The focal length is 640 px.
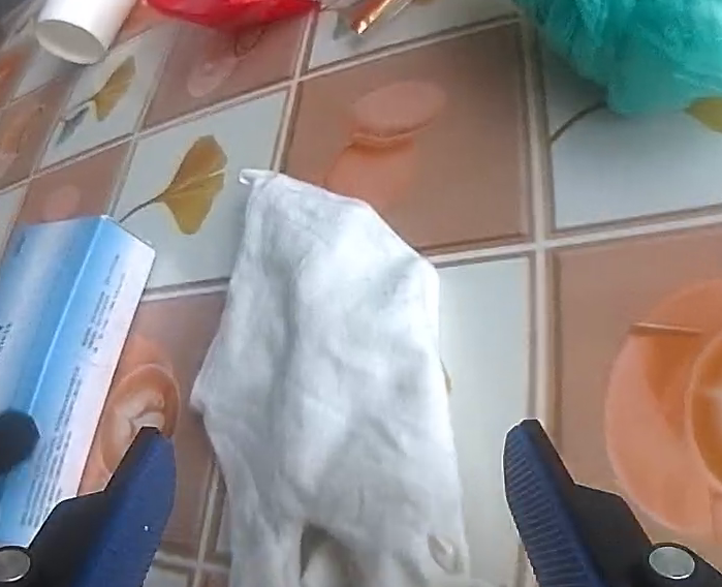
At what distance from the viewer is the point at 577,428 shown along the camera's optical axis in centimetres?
14.3

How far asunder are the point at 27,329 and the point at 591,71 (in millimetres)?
212

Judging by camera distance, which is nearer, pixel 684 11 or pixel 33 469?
pixel 684 11

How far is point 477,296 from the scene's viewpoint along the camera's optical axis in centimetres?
17.3

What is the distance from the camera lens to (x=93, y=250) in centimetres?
22.2

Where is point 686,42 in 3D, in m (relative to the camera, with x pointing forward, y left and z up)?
(0.131, -0.079, 0.060)

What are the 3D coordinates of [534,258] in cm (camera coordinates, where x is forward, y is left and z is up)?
(16.9, -4.7, 0.9)

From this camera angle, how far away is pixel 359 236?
0.181m

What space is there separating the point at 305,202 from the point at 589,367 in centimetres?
9.8

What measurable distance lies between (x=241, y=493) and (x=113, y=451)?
0.239 feet

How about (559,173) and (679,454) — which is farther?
(559,173)

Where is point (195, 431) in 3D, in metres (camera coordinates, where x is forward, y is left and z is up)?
(0.199, 0.053, -0.045)

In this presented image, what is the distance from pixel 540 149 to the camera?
0.602ft

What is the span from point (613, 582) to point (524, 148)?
0.141m

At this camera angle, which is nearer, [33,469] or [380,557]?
[380,557]

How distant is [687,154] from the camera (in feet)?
0.519

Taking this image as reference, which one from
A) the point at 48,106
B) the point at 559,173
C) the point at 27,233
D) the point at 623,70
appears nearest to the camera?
the point at 623,70

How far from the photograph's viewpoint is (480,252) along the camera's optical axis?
0.178 metres

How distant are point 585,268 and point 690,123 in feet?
0.181

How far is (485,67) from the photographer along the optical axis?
0.208 metres

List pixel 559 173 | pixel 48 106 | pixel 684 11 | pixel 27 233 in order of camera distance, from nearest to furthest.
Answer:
pixel 684 11, pixel 559 173, pixel 27 233, pixel 48 106

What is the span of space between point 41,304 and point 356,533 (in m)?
0.152

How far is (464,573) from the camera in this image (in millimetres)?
135
